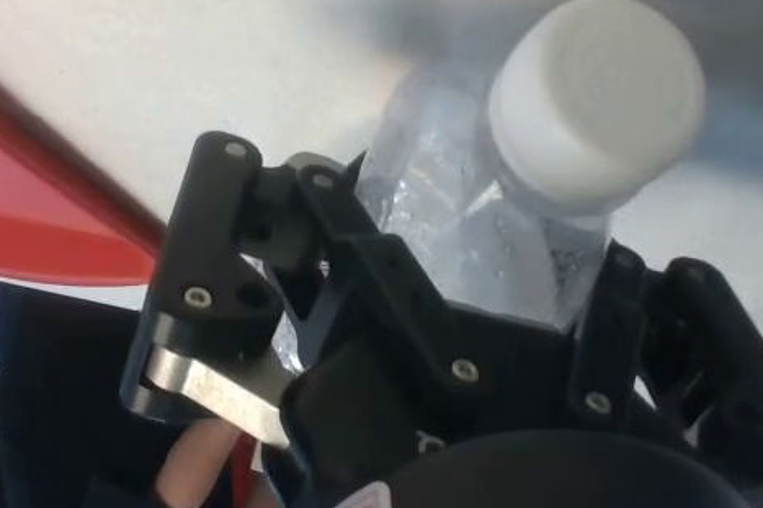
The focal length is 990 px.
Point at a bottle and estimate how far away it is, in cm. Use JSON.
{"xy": [502, 177], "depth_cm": 19.5}
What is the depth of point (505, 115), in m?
0.169
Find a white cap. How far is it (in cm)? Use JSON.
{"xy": [595, 100], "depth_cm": 15.8}
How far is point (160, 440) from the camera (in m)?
1.638
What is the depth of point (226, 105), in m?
0.301
